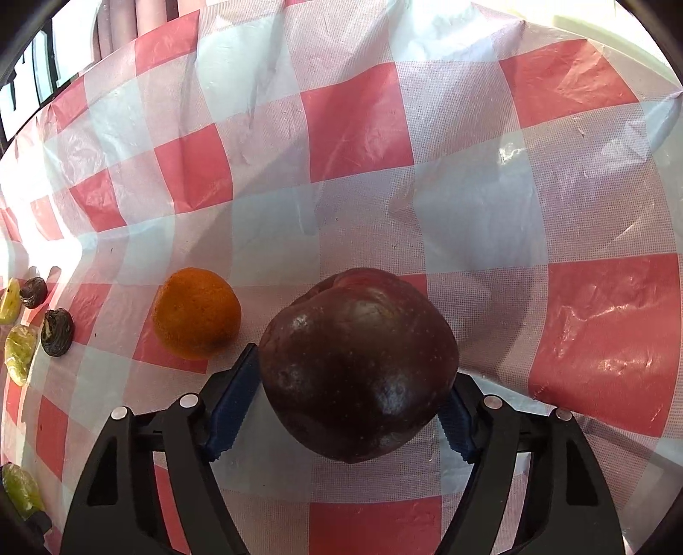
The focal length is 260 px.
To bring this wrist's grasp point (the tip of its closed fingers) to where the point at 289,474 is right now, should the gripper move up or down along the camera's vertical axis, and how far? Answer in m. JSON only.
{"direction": "down", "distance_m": 0.045}

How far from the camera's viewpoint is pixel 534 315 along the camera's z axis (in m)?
0.077

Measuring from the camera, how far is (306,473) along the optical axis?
9.0cm

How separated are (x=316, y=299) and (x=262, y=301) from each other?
7.8 centimetres

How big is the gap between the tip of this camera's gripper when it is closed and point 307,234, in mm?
70

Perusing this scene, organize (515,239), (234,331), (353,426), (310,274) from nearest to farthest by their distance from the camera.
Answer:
(353,426) < (515,239) < (234,331) < (310,274)

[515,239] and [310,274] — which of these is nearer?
[515,239]

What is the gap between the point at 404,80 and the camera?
0.313ft

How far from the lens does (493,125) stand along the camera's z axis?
81 mm

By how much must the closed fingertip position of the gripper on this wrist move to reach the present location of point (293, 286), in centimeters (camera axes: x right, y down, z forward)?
(-2.9, -3.5, 1.7)

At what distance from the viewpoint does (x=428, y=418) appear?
0.067 meters

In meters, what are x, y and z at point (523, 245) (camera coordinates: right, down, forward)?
(0.069, -0.015, 0.082)

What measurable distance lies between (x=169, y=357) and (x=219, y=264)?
2.63 inches

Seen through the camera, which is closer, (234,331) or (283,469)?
(283,469)

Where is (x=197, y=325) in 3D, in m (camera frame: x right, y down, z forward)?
(-0.061, 0.017, 0.097)

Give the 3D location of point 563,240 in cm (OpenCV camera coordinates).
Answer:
(7.7, -1.5, 6.7)

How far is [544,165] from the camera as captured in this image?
2.68 inches

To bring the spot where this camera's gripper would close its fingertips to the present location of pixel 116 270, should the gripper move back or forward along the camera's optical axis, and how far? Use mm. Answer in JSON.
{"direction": "forward", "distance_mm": 28}

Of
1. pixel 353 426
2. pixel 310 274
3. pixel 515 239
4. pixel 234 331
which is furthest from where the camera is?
pixel 310 274

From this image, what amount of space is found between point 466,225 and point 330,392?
85 millimetres

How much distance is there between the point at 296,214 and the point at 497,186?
10.6cm

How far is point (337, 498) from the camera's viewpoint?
0.083 metres

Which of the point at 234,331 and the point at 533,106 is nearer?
the point at 533,106

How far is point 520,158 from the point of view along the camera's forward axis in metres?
0.076

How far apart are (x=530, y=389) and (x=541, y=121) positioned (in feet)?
0.330

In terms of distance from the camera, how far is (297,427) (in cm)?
6.8

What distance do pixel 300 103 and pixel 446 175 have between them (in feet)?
0.280
